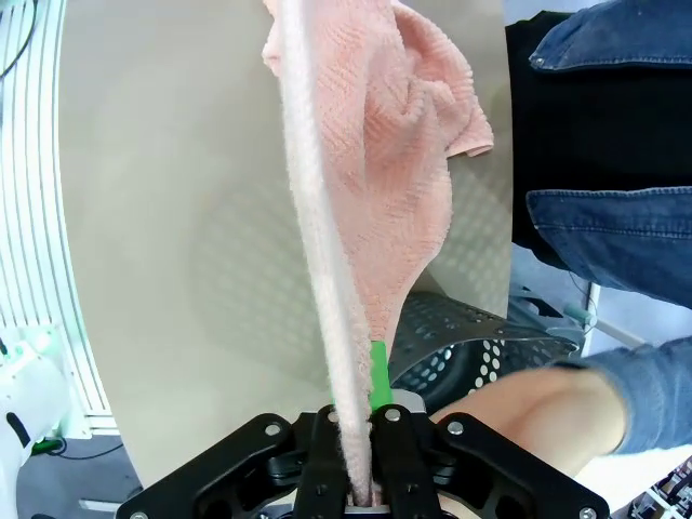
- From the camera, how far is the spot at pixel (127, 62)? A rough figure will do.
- about 37 cm
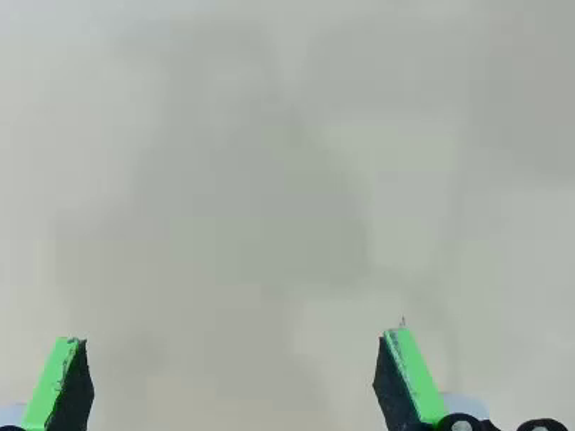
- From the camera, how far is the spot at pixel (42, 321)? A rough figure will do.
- about 25 cm
